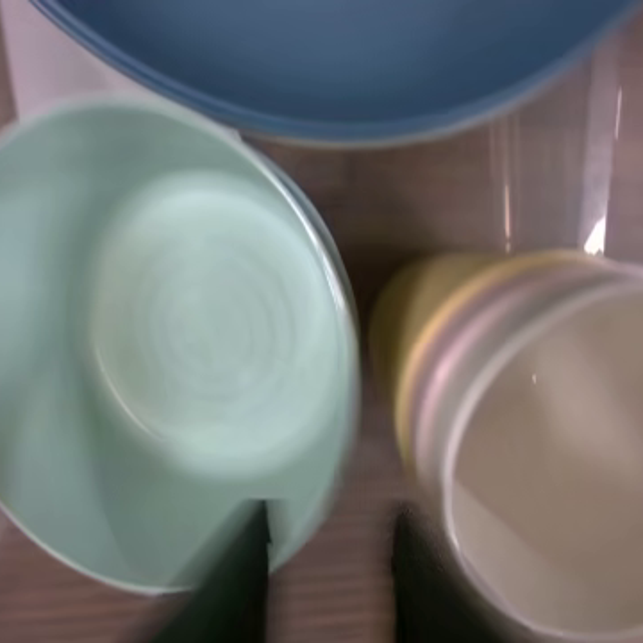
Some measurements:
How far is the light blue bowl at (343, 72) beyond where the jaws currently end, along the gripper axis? around 11.4 centimeters
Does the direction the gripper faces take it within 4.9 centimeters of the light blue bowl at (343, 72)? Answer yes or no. no
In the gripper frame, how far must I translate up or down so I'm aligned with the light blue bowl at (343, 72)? 6.4 centimeters up
